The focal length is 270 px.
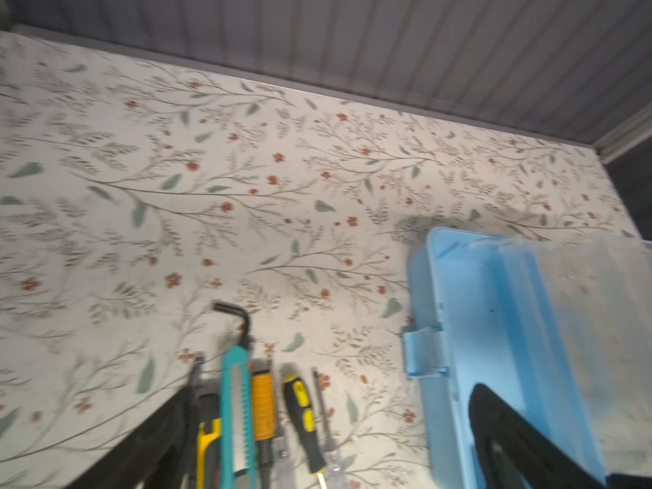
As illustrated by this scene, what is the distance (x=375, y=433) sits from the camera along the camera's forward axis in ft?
0.97

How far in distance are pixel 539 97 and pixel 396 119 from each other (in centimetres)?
31.4

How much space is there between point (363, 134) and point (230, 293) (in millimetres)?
328

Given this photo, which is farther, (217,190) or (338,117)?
(338,117)

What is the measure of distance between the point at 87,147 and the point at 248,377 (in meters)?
0.34

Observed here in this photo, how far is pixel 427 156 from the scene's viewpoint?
1.601 ft

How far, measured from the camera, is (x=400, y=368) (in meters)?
0.33

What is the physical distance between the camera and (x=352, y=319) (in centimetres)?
33.9

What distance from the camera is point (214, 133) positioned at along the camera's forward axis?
1.330 feet

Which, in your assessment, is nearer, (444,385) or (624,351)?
(444,385)

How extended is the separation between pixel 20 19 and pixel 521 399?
874 millimetres

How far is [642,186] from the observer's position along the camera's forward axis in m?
0.59

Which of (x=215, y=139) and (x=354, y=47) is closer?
(x=215, y=139)

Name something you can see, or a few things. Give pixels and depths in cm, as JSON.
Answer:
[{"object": "tools", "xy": [238, 406], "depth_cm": 26.6}, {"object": "box", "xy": [470, 305], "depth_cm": 38.1}]

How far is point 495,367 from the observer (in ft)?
1.16

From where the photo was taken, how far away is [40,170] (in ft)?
1.08

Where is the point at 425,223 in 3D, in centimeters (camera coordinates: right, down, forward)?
(15.5, -3.0, 42.5)

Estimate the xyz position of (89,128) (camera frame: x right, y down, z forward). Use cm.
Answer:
(-30.6, -14.0, 36.5)
